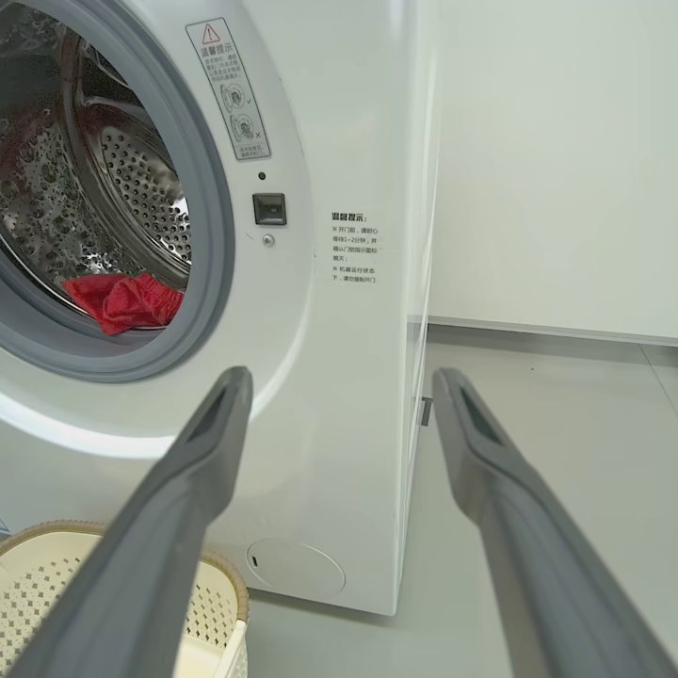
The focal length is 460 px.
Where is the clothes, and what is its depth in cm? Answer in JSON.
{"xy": [127, 302], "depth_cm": 45.5}
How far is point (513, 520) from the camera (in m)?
0.07
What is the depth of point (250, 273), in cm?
32.6
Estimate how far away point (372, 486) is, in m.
0.38
